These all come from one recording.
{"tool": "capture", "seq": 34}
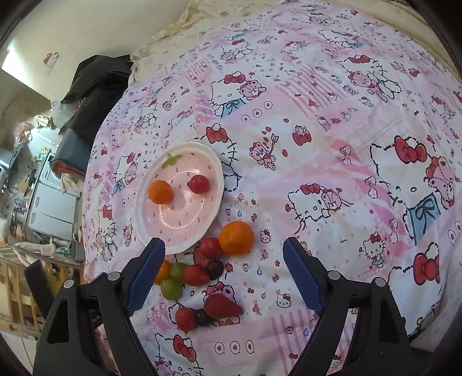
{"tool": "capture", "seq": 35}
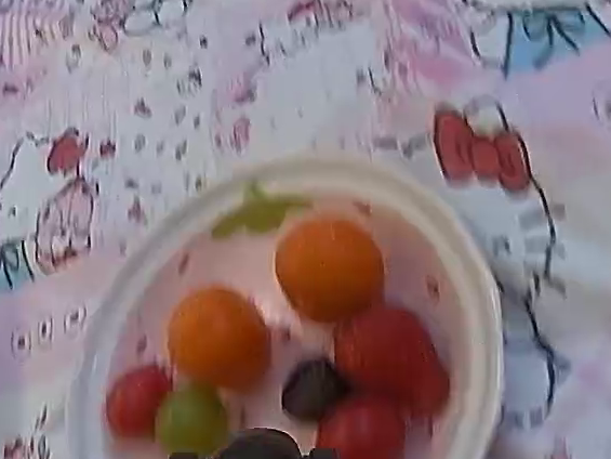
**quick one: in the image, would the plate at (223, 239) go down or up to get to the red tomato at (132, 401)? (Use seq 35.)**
down

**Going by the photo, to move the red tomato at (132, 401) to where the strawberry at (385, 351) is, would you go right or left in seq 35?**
right

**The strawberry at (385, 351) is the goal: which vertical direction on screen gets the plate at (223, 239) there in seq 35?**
down

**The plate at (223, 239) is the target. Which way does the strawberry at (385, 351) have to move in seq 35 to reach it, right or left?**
left

